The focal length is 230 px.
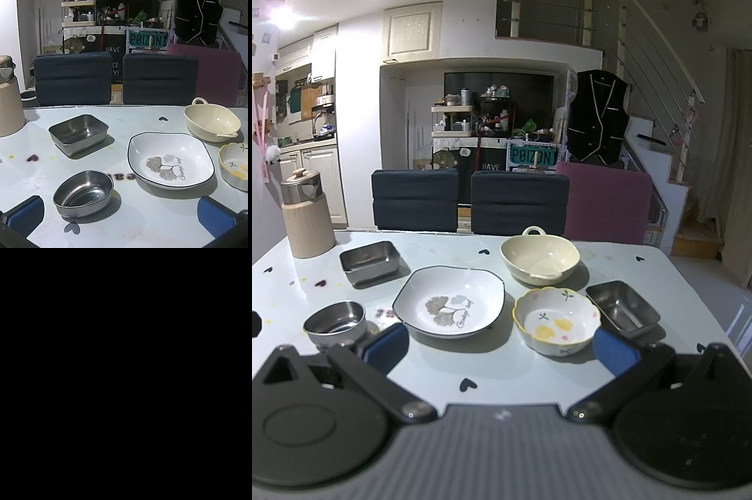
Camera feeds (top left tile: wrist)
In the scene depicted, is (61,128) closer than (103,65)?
Yes

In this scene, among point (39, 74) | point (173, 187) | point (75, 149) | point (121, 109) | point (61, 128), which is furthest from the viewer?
point (39, 74)

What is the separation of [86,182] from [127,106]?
15.87 inches

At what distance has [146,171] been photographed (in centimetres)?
52.0

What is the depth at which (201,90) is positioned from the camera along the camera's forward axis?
6.954 feet

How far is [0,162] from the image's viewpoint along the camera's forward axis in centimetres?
52.8

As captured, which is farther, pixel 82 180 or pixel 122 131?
pixel 122 131

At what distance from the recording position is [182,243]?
1.172ft

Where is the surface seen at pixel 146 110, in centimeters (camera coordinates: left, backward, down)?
(-7.5, -79.1, -4.6)

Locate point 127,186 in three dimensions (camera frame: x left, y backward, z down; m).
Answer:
(-0.007, -0.481, 0.131)

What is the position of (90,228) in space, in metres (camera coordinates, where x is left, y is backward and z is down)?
(0.060, -0.384, 0.185)

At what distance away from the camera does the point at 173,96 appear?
1193 mm

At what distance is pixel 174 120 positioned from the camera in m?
0.743

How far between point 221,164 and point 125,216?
0.803ft

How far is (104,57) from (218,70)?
141.4 centimetres

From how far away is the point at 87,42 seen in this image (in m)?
2.182

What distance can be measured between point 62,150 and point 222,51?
194.9 cm

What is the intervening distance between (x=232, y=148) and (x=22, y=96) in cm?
214.4

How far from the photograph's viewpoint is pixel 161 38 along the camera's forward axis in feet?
6.938

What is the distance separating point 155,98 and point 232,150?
677 millimetres

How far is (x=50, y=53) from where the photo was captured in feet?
8.289

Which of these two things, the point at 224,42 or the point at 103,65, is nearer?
the point at 103,65

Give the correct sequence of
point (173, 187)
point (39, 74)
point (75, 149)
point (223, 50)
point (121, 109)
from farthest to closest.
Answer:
point (223, 50), point (39, 74), point (121, 109), point (75, 149), point (173, 187)
